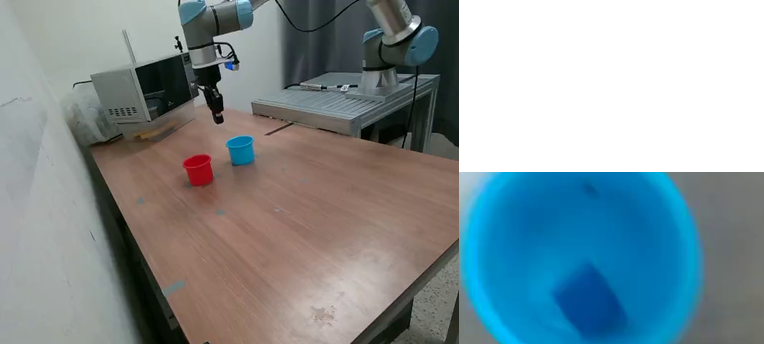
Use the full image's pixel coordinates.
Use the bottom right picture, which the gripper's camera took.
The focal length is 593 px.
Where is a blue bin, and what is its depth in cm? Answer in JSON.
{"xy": [579, 253], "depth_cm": 31.7}
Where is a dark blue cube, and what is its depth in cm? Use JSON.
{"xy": [589, 299], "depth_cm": 29.2}
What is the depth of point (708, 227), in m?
0.318
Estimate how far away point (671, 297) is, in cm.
24.8
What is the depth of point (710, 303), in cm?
32.3
